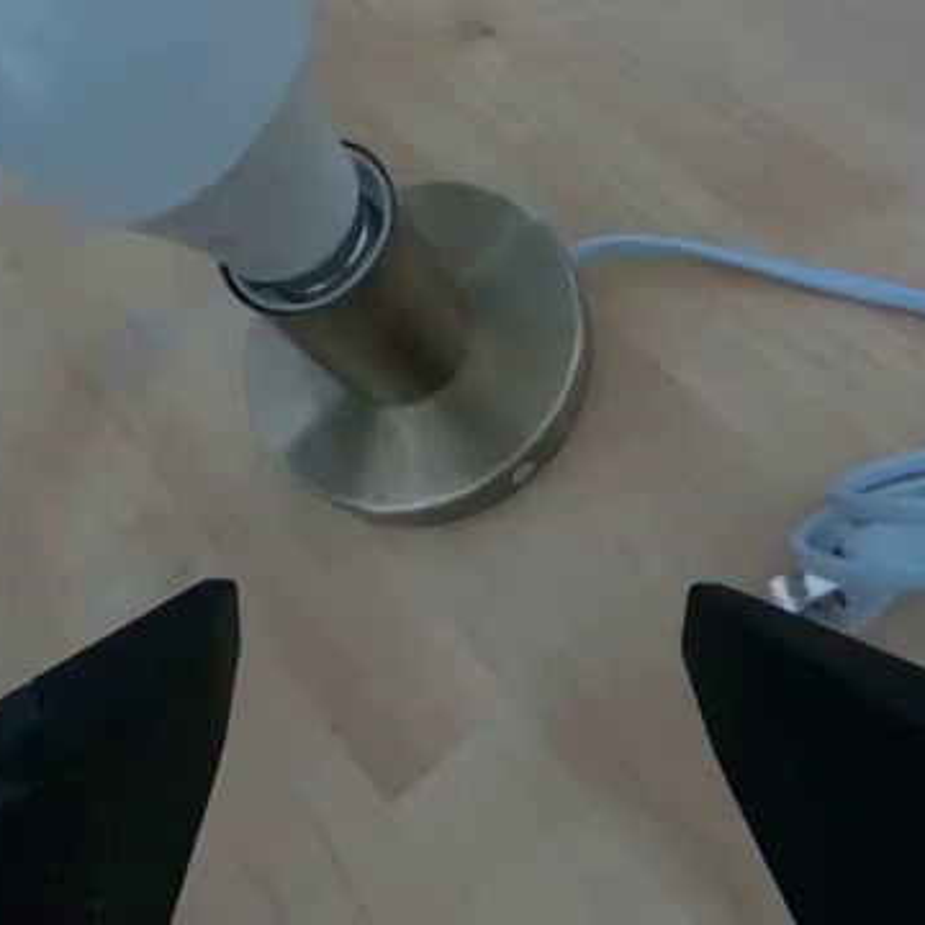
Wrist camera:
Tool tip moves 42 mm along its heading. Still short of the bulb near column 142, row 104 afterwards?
no
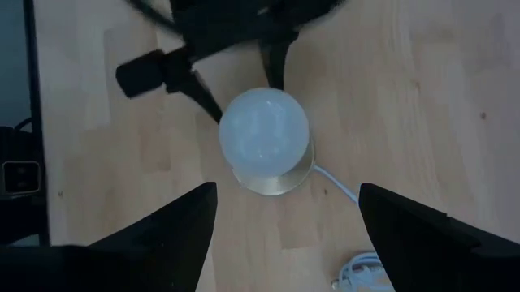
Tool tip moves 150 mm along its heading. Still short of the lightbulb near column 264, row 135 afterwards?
no
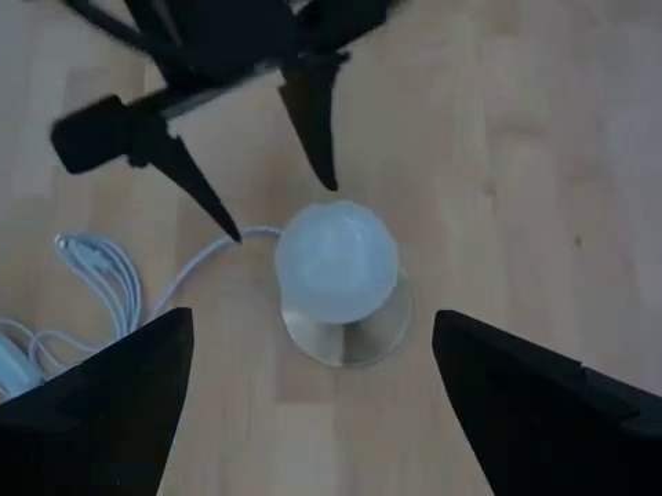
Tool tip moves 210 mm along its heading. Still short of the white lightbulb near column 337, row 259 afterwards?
no
